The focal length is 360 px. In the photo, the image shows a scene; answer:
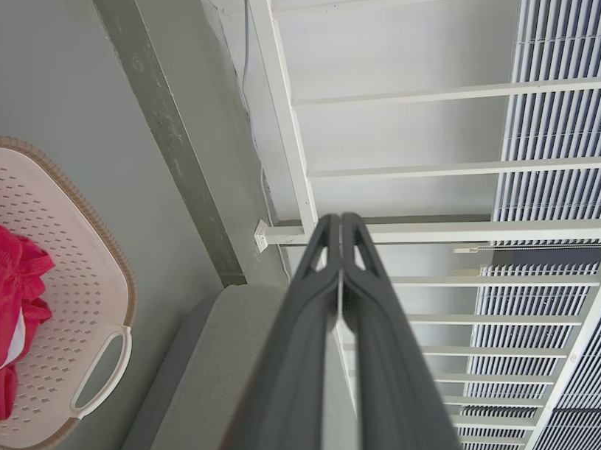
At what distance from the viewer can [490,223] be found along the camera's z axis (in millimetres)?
898

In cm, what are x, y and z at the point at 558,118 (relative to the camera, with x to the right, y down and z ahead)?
(54.2, -22.5, 69.8)

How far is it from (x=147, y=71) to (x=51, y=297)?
0.399m

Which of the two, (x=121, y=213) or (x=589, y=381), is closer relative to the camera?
(x=121, y=213)

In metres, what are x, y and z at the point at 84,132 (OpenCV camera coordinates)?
(-0.333, -0.143, 0.564)

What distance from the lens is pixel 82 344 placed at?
0.454 metres

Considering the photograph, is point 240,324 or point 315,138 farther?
point 315,138

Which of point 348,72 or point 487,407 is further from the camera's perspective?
point 487,407

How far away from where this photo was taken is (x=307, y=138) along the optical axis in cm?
106.8

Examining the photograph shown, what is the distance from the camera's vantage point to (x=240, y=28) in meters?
0.864

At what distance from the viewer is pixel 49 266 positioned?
1.504 feet

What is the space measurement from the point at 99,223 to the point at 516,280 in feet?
3.391

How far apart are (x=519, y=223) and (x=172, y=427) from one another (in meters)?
0.877

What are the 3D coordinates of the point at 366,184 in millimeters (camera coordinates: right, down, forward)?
(203, -126, 1092)

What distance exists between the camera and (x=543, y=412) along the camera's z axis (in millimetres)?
1196

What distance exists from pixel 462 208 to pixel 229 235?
27.67 inches

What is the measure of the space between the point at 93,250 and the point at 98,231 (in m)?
0.037

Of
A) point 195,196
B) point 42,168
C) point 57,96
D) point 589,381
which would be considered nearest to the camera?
point 42,168

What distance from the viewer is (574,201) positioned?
818 mm

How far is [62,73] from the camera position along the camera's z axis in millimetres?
524

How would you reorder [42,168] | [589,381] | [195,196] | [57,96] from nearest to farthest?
1. [42,168]
2. [57,96]
3. [195,196]
4. [589,381]

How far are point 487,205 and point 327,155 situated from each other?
0.510m

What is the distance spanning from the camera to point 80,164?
0.559m
